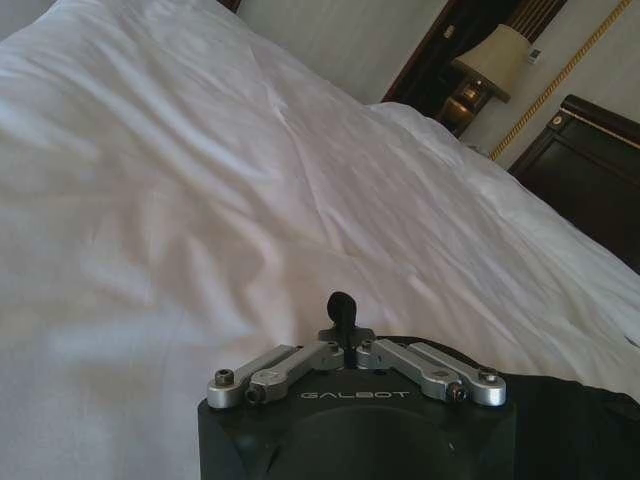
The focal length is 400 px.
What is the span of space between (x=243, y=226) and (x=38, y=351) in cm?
16.2

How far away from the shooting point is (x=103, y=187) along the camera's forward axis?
236 millimetres

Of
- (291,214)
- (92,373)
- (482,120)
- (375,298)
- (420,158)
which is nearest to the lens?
(92,373)

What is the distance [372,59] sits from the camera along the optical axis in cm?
347.9

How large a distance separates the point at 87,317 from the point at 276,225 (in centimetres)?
18.5

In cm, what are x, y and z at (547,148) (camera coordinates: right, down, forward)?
(125.2, -54.1, 217.9)

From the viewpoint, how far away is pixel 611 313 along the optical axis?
2.693 ft

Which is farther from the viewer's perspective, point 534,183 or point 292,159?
point 534,183

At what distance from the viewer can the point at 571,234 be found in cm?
102.7

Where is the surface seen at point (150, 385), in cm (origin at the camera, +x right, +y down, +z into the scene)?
(-7.2, 5.9, 16.4)

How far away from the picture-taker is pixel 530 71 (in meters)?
2.46

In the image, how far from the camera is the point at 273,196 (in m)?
0.38

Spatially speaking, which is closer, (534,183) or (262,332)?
(262,332)

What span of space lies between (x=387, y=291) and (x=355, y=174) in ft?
0.97

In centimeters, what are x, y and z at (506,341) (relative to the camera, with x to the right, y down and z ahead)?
(20.0, 10.4, 42.7)

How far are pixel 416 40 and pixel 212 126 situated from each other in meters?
3.62

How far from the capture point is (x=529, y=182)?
221.1 centimetres

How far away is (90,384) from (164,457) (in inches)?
1.56

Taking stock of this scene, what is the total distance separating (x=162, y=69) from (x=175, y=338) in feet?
1.41

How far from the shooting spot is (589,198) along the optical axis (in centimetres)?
194.7

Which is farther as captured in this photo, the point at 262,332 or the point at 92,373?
the point at 262,332

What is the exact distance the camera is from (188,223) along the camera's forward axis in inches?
10.10

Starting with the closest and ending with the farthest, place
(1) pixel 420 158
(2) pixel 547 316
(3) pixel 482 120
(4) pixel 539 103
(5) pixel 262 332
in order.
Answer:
1. (5) pixel 262 332
2. (2) pixel 547 316
3. (1) pixel 420 158
4. (4) pixel 539 103
5. (3) pixel 482 120
